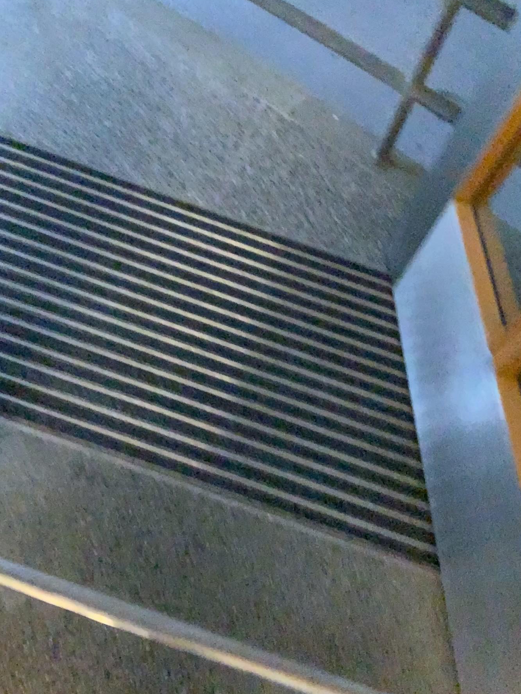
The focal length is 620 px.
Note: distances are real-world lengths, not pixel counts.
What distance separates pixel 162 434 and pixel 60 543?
262 mm

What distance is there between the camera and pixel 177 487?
1.16 meters

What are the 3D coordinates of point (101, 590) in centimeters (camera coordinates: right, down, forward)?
(-27, 41, 105)

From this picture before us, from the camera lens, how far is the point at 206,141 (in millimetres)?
1620

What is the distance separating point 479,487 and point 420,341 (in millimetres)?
386

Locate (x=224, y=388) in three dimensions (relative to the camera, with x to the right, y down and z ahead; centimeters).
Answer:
(-7, 8, 128)

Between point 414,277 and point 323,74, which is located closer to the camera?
point 414,277

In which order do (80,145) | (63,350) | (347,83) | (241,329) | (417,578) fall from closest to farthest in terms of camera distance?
1. (417,578)
2. (63,350)
3. (241,329)
4. (80,145)
5. (347,83)

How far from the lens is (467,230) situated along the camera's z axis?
1.14 metres

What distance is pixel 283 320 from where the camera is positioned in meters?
1.39

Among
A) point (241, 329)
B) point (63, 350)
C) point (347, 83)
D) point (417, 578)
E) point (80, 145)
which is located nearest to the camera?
point (417, 578)

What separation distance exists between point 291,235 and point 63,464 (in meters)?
0.75

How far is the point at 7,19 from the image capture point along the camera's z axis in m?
1.72

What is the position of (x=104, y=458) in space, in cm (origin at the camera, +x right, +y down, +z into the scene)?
(-29, 21, 116)

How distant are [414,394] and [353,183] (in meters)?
0.62

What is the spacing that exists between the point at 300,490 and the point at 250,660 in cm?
31

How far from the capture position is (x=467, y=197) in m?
1.15

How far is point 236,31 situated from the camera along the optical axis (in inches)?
129

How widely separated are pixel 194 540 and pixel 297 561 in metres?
0.19

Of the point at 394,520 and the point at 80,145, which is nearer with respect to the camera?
the point at 394,520

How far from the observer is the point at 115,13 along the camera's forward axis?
5.93ft

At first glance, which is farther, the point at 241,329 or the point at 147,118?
the point at 147,118

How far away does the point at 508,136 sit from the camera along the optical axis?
3.39 ft
